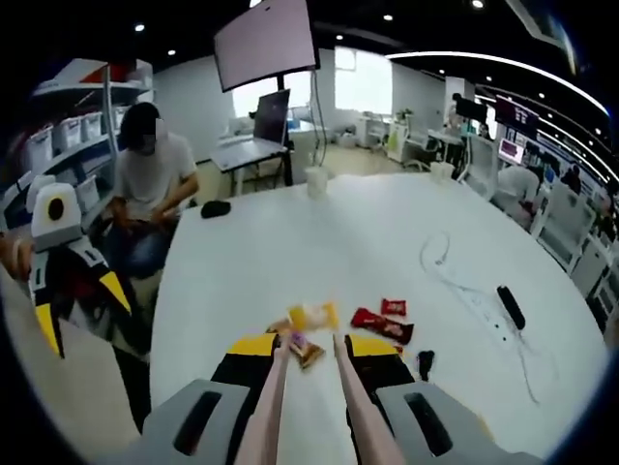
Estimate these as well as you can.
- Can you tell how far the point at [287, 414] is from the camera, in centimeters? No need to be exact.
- 19 centimeters.
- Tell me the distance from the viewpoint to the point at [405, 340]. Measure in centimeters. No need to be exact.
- 25 centimeters.
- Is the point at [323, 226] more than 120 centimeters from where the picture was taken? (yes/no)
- No.
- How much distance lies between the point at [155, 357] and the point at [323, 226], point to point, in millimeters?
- 465 millimeters.
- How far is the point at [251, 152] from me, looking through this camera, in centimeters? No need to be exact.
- 75 centimeters.
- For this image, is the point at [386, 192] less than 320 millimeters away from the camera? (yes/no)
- No.
